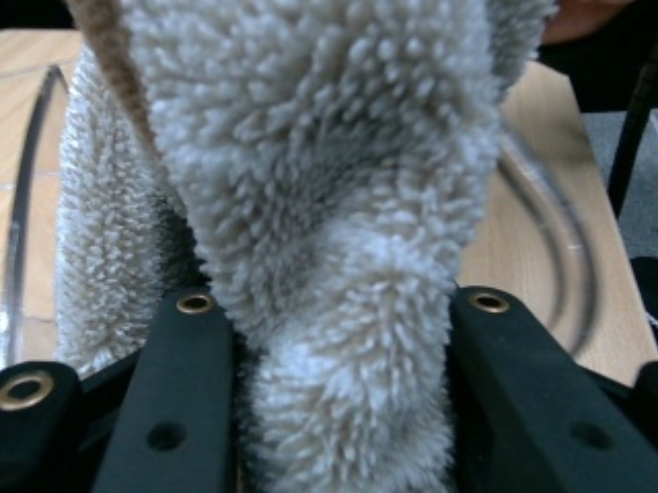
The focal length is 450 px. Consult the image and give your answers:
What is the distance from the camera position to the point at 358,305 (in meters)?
0.065

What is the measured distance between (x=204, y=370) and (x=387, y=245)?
0.031 m

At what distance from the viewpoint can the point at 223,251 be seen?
6.6 centimetres

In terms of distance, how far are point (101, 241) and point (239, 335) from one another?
0.127 ft

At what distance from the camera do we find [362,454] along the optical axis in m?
0.063

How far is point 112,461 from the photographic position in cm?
4.7

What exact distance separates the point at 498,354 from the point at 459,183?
2.6 cm

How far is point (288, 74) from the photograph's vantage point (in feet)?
0.180

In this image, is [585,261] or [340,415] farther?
[585,261]

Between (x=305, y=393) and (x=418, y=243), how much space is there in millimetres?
27

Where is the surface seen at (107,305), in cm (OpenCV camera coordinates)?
(-4.8, 1.3, 9.2)

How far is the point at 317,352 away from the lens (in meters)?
0.066

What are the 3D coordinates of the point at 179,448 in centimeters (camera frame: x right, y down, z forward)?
(-1.7, 2.3, 5.0)

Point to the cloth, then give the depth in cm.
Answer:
[315, 185], 6.4 cm

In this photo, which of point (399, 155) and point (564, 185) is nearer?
point (399, 155)

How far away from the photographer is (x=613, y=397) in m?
0.072

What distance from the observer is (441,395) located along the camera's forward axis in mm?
73

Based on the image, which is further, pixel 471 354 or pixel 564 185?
pixel 564 185
